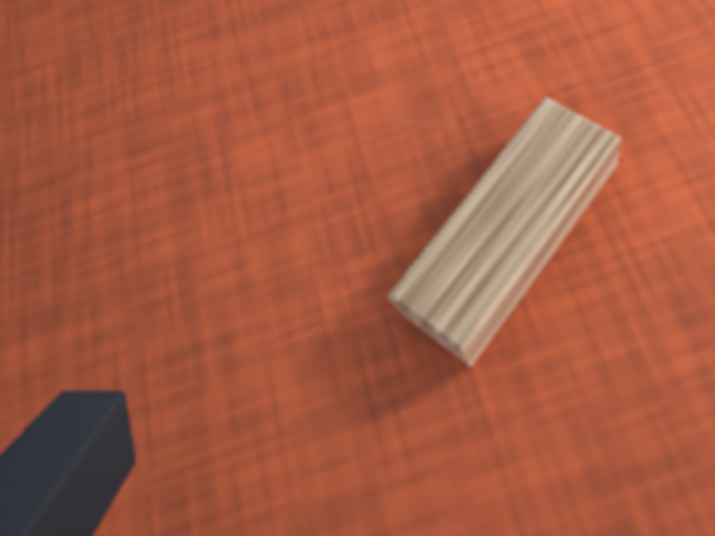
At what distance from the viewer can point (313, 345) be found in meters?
0.302

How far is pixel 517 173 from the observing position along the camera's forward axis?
27.4cm

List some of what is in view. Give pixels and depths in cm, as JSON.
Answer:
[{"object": "block", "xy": [507, 229], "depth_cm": 26.8}]

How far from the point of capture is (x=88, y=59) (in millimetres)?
390

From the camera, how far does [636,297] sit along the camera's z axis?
10.68 inches

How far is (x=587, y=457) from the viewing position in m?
0.260

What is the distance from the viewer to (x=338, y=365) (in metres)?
0.297
